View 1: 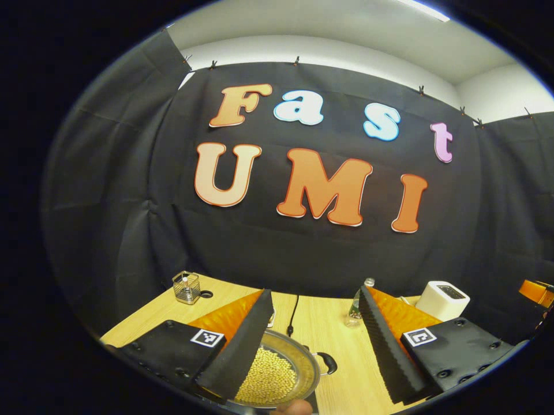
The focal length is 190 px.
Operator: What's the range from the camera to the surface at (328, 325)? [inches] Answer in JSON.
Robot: {"value_in": 20.3}
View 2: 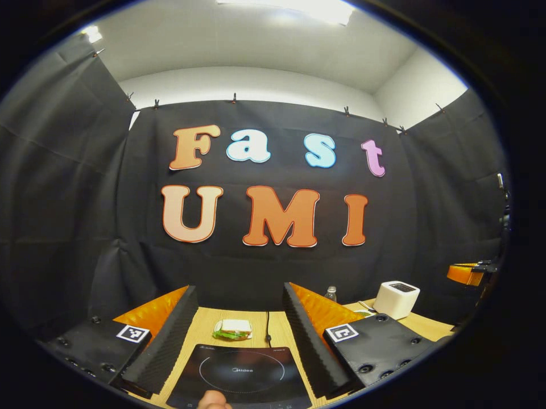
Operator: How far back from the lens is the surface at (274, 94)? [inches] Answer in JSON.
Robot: {"value_in": 49.4}
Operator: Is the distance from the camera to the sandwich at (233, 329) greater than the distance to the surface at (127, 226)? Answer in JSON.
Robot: {"value": false}
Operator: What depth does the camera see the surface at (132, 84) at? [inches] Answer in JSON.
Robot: {"value_in": 38.1}
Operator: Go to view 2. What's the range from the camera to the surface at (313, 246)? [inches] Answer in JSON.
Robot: {"value_in": 35.7}
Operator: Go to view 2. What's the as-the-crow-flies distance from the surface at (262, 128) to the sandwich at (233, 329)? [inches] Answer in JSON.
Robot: {"value_in": 46.7}
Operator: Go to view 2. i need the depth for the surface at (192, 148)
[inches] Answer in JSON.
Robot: {"value_in": 37.9}
